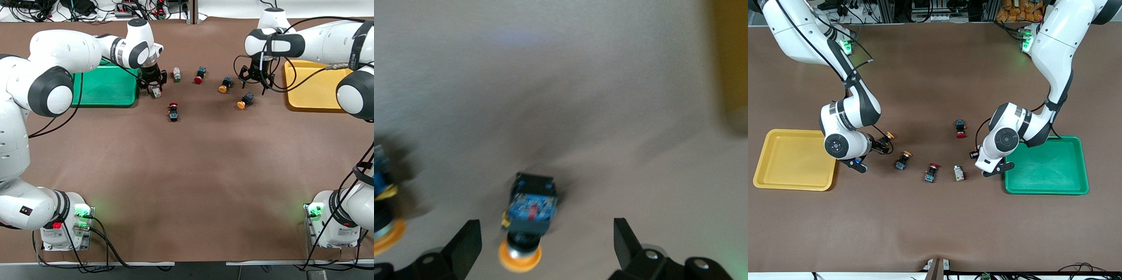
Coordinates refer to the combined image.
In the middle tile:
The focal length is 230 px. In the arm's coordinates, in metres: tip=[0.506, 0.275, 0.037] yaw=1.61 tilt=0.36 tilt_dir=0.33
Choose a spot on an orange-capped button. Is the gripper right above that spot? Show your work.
Orange-capped button: pixel (528, 219)
Going straight down, the gripper lands at: (546, 207)
Gap right in the picture: about -0.015 m
Gap up in the picture: about -0.008 m
Picture right, in the arm's axes = (cos(yaw), sin(yaw)) = (cos(1.61), sin(1.61)) = (-0.039, 0.999)
Picture up, in the arm's axes = (-sin(yaw), cos(yaw)) = (-0.999, -0.039)
Move = gap right * picture right + gap up * picture up = -0.015 * (-0.039, 0.999) + (-0.008) * (-0.999, -0.039) = (0.009, -0.015) m
Goal = tip + move = (0.506, 0.275) + (0.009, -0.015) = (0.515, 0.260) m
Distance to move = sqrt(0.009^2 + (-0.015)^2) = 0.017 m
Lined up (within 0.02 m)? 0.017 < 0.02, so yes
